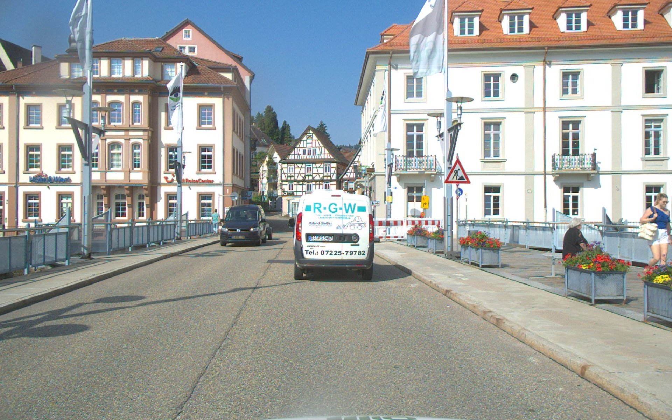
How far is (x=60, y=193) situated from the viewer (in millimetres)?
42528

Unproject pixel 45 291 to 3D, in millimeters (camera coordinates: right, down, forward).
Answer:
(-5249, 1433, 10023)

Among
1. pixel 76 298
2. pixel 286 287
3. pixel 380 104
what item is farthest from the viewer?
pixel 380 104

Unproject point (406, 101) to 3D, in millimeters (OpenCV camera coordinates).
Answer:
(3868, -5983, 33817)

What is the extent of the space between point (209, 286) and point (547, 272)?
734cm

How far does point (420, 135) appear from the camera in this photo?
1560 inches

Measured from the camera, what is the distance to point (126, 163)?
4191 cm

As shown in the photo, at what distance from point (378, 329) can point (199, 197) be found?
3757 centimetres

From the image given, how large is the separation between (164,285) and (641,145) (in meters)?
29.8

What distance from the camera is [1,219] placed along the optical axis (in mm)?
42969

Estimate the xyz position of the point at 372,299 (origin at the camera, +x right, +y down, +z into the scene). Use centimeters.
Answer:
(53, 149, 957)

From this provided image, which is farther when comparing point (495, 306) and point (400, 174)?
point (400, 174)

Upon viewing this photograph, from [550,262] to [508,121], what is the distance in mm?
19791

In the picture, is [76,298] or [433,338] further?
[76,298]

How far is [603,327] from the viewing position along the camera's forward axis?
22.2 feet

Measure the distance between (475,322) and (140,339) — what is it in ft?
14.0

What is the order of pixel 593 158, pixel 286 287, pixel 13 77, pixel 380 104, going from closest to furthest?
pixel 286 287 < pixel 380 104 < pixel 593 158 < pixel 13 77

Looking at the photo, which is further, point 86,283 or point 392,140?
point 392,140

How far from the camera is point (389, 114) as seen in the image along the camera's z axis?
1334 inches

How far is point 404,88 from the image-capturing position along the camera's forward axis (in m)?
33.9

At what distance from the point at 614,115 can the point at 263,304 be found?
2970cm

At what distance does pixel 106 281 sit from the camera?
39.7 feet

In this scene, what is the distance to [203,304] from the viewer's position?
8.95 meters
